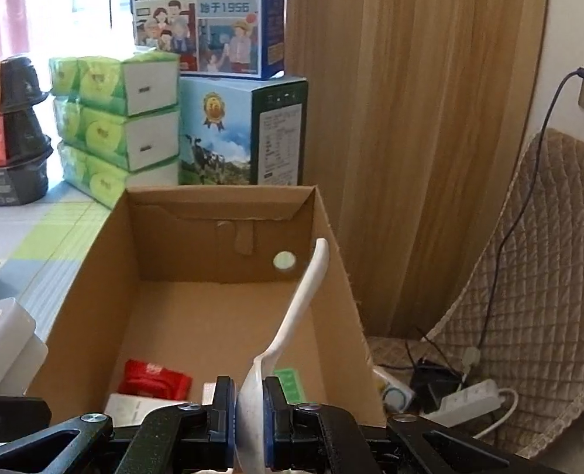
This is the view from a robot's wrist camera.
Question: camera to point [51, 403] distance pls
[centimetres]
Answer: 24.7

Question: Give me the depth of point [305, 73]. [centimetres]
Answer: 72.1

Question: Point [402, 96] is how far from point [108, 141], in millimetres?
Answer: 510

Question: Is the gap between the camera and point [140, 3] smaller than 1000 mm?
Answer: yes

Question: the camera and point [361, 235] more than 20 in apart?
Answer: yes

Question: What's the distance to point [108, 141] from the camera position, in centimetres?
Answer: 59.5

